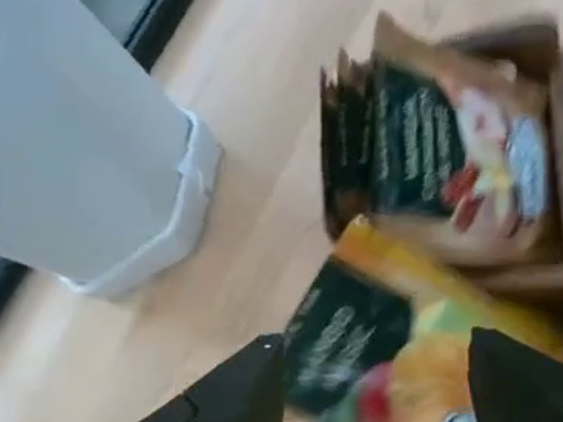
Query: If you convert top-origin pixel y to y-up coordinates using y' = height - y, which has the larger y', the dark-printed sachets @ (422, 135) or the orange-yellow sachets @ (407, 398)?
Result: The dark-printed sachets.
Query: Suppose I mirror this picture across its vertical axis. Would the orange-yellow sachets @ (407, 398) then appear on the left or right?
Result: Left.
